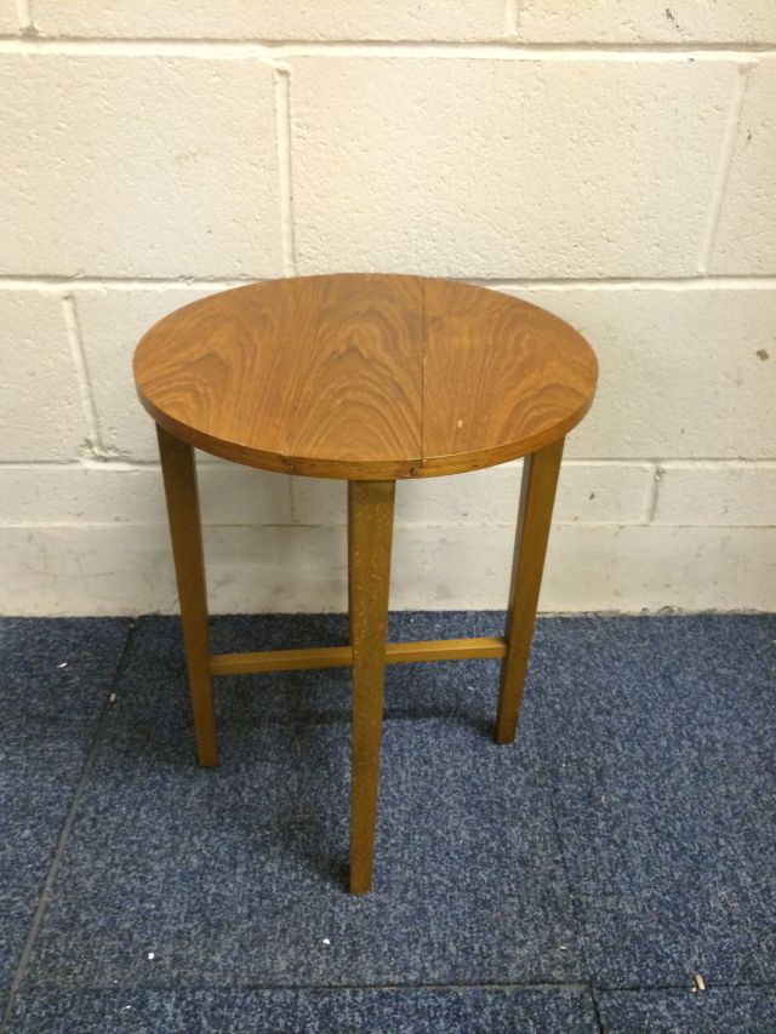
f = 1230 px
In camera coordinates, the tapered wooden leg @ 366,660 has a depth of 111 centimetres.
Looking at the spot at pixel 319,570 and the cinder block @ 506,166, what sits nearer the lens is the cinder block @ 506,166.
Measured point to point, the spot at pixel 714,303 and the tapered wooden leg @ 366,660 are 62 centimetres apart.
